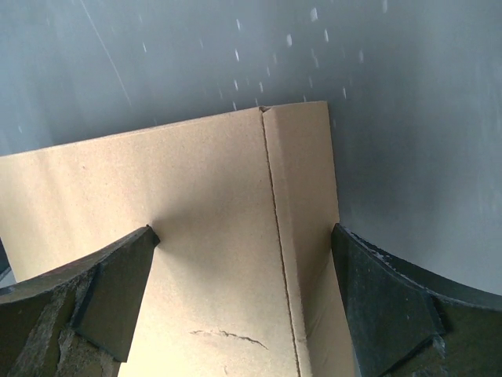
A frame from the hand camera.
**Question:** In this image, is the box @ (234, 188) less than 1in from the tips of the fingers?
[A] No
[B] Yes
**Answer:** [A]

